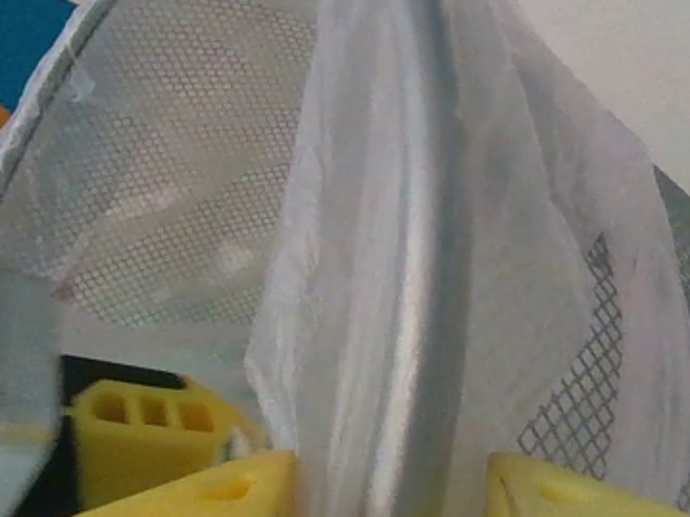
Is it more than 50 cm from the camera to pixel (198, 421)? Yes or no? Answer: no
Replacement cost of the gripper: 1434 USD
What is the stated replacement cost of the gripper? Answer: The stated replacement cost of the gripper is 1434 USD.
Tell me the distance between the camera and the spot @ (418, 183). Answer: 9.4 cm or so.
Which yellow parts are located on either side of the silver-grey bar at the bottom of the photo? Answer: The gripper fingers
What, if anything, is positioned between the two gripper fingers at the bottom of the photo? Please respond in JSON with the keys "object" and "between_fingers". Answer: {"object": "rounded, silver-grey bar or rim with translucent white material around it", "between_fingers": true}
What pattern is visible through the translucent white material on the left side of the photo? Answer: A fine mesh pattern
